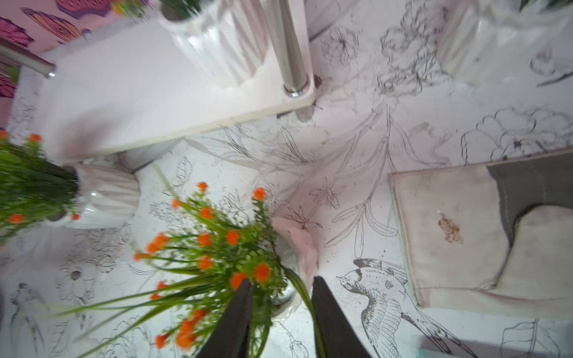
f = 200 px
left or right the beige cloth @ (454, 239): right
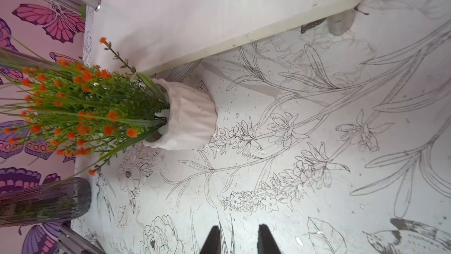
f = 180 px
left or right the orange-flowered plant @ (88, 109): left
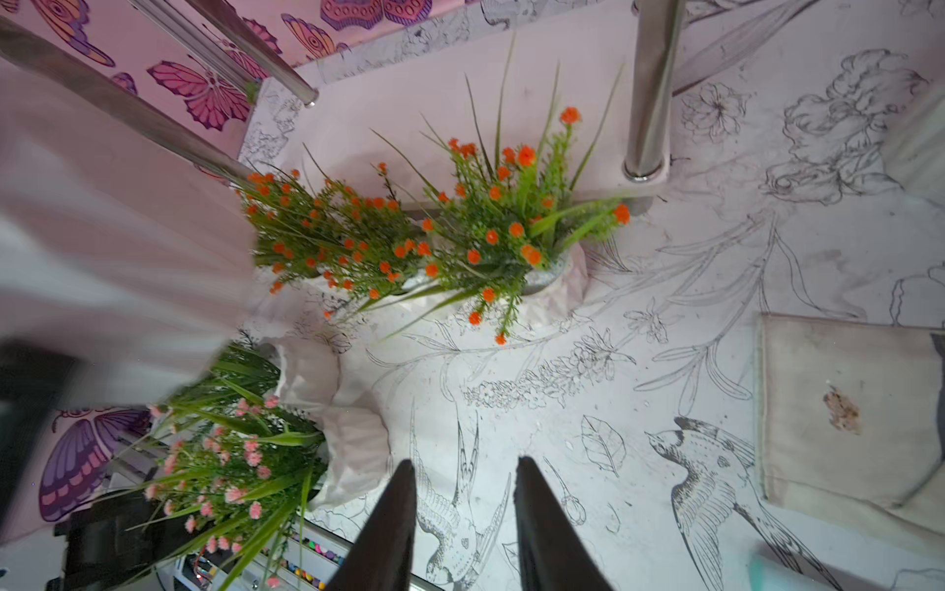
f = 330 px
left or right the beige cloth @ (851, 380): right
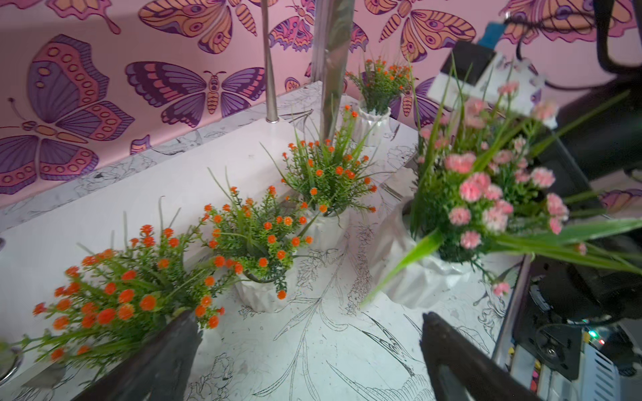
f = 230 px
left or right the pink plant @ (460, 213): right
